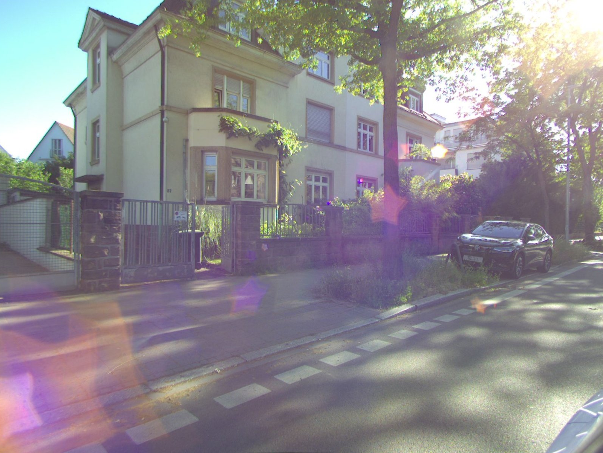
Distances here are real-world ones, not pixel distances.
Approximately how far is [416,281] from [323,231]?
4.00m

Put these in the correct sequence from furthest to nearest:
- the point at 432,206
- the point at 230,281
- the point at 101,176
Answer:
the point at 432,206 > the point at 101,176 > the point at 230,281

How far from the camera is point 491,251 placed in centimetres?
1080

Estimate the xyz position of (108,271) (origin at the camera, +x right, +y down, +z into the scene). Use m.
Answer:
(-3.67, 0.83, 7.01)

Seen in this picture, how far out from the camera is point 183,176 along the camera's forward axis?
13.4 metres

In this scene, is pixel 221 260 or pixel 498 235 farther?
pixel 498 235

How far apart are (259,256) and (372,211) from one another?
5122mm

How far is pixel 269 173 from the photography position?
14780 mm

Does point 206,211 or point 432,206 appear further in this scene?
point 432,206

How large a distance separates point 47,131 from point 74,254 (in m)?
55.6

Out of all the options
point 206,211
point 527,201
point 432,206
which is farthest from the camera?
point 527,201

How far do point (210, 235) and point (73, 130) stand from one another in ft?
50.4

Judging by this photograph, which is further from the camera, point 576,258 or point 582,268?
point 576,258

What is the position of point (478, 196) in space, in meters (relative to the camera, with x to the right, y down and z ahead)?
(11.14, -1.81, 23.91)

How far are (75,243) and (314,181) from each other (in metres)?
12.9

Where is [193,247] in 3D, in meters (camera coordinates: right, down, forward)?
(-2.47, 0.47, 8.42)

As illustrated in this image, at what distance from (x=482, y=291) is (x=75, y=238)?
8.61 meters

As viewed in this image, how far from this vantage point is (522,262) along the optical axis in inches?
435

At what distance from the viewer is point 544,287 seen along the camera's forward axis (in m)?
9.27

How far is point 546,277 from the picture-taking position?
11141 millimetres

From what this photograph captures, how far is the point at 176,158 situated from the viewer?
13197 millimetres

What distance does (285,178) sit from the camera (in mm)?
16525

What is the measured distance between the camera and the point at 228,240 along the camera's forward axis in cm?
968
